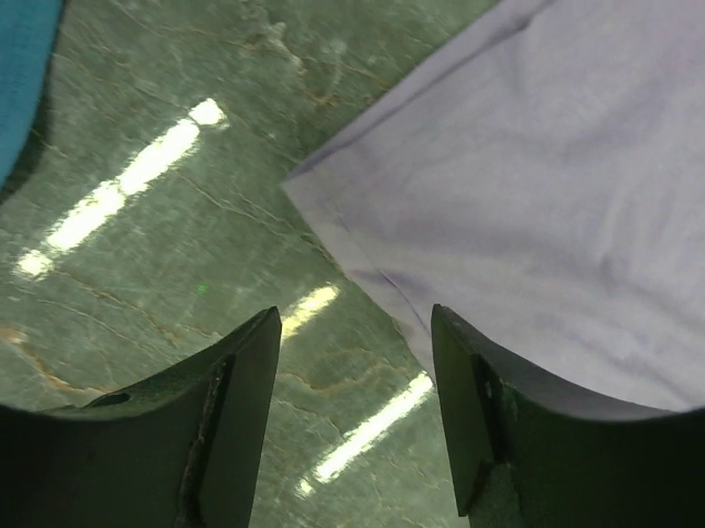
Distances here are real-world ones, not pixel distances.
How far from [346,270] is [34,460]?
166mm

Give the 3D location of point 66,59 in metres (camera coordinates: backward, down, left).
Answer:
(-0.157, -0.076, 0.108)

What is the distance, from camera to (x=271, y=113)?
7.07 inches

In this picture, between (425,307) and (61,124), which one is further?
(425,307)

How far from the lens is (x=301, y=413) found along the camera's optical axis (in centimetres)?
22.0

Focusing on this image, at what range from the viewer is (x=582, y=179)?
8.83 inches

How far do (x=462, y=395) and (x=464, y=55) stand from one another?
156mm

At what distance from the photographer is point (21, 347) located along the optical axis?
179 mm

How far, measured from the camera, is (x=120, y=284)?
18.2 cm

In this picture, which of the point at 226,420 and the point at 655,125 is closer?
the point at 226,420

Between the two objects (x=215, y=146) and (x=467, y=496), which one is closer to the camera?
(x=467, y=496)

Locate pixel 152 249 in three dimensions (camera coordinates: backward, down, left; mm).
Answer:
(-182, -7, 87)

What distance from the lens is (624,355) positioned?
26.4 cm

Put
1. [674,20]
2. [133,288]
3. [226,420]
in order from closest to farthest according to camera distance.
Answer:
[226,420], [133,288], [674,20]

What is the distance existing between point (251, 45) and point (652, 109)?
20.4cm

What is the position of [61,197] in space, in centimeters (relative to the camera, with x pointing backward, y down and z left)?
(-16.9, -2.7, 11.7)

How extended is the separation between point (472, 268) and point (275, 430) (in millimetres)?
130

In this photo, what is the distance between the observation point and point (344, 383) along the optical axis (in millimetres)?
222

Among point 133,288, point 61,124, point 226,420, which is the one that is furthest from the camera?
point 133,288

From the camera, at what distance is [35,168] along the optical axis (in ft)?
0.54

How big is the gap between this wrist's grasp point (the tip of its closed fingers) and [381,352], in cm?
7.9

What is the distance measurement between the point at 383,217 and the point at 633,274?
15.8 centimetres

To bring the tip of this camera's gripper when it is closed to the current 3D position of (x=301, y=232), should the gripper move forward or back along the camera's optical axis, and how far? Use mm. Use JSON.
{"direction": "forward", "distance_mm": 47}

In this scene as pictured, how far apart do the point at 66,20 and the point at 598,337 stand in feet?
0.98

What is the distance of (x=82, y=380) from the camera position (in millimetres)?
189

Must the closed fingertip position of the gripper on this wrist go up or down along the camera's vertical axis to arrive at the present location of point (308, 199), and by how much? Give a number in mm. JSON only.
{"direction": "up", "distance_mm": 48}

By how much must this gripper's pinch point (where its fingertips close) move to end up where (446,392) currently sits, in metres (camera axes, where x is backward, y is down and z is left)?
(0.027, 0.017, -0.027)
